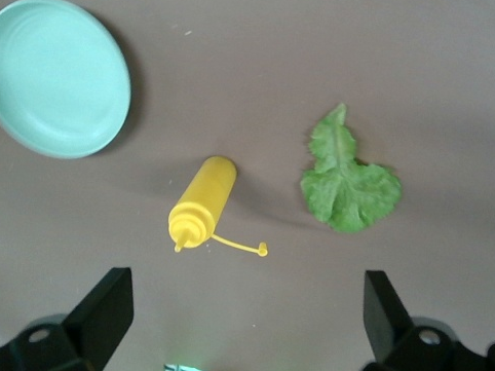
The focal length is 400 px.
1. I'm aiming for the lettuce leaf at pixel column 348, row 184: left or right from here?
Right
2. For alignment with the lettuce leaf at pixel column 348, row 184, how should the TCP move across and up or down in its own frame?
Right 10.2 centimeters, down 4.2 centimeters
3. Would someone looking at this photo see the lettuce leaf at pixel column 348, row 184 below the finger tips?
No
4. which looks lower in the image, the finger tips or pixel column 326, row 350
Pixel column 326, row 350
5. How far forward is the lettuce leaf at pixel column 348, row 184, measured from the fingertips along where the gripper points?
~33.4 centimeters
